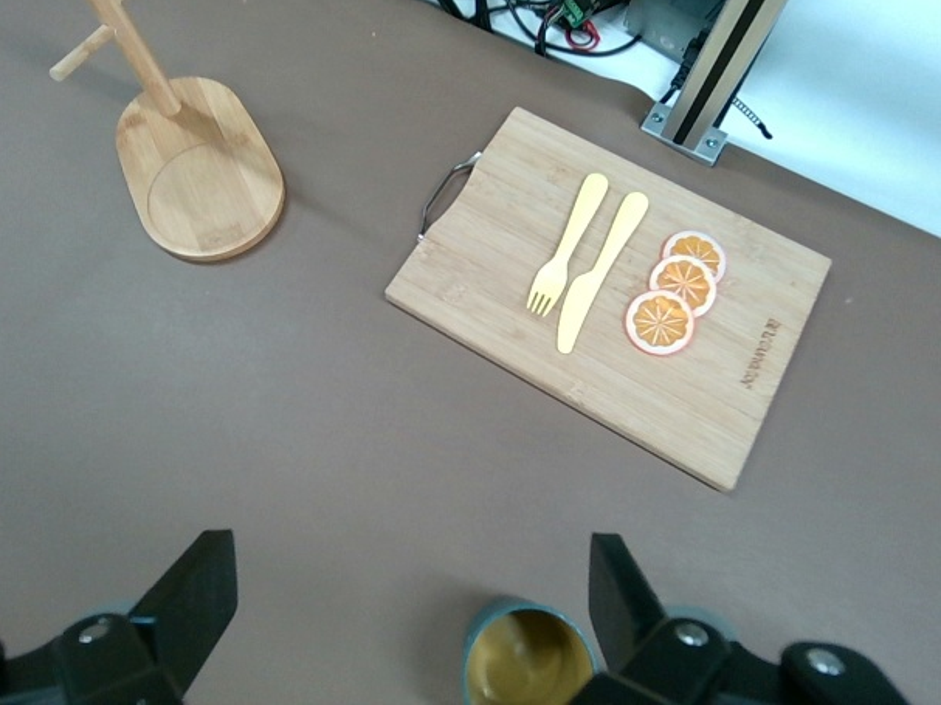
Along the gripper's pointing direction, how far is the fingertip plane from the cup? In inches, please. Roughly is fine. Reply in plain English.
Still 10 inches.
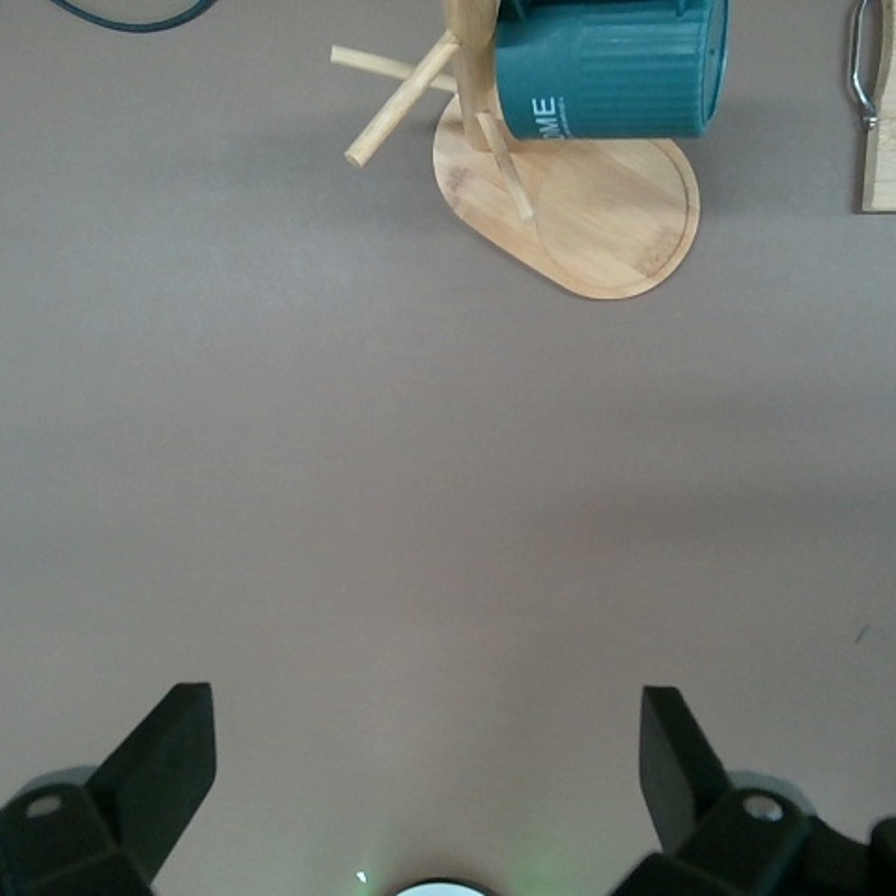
Along the gripper's pointing direction, how far is the fingertip plane from the small dark teal-green cylindrical cup? In inches, please. Roughly is fine. Reply in plain English.
Still 7 inches.
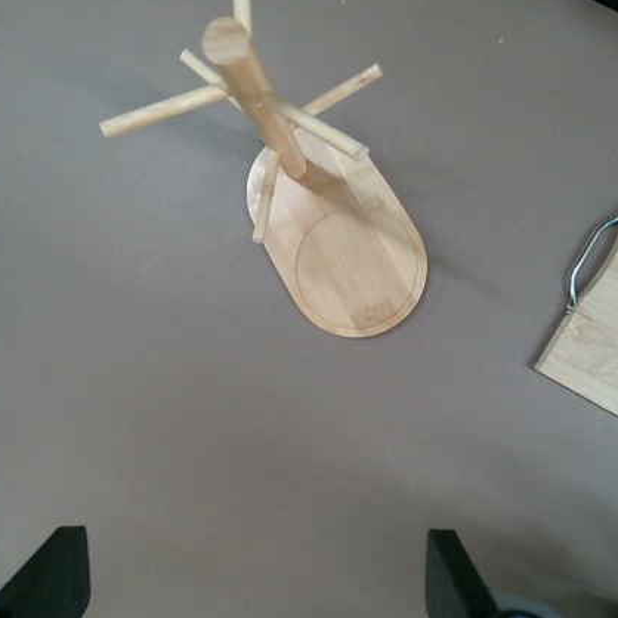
Along the gripper's pointing direction, how far is the fingertip plane from the board @ (345, 249)? In inches, please. Roughly is fine. Reply in plain English.
Still 16 inches.
